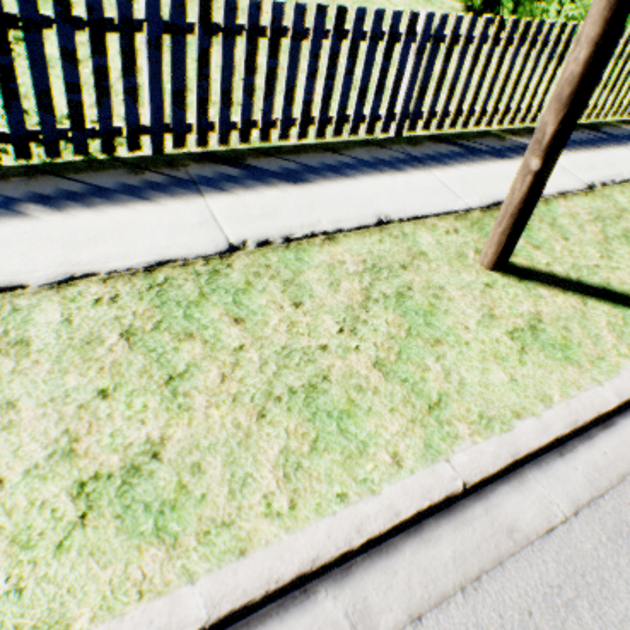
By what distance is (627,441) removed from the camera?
10.7ft

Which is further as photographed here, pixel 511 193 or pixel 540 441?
pixel 511 193

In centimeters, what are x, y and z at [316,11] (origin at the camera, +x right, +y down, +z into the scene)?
(3, -251, 441)

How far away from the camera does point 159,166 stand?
176 inches

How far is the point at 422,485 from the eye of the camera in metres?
2.74

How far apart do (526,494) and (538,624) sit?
646 millimetres

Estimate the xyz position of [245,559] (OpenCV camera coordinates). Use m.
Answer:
(-0.28, 1.02, 2.39)

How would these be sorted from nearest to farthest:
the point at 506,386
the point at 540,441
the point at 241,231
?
the point at 540,441 < the point at 506,386 < the point at 241,231

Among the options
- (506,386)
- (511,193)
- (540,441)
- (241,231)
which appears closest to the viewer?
(540,441)

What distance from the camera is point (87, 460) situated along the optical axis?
262cm

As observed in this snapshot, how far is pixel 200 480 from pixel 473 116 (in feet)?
17.1

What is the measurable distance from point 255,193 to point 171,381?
195 centimetres

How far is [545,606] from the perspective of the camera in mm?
2508

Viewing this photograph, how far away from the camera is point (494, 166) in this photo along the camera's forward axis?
18.0 feet

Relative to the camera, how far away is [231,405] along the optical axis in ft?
9.62

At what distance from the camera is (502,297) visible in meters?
3.92

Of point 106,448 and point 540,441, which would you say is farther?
point 540,441

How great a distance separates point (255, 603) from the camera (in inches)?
91.7

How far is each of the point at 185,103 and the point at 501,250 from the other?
110 inches

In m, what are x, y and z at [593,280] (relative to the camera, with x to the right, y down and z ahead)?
(2.30, -0.28, 4.26)

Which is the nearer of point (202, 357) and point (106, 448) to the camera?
point (106, 448)

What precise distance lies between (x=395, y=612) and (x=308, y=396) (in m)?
1.11

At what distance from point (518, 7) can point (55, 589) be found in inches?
436
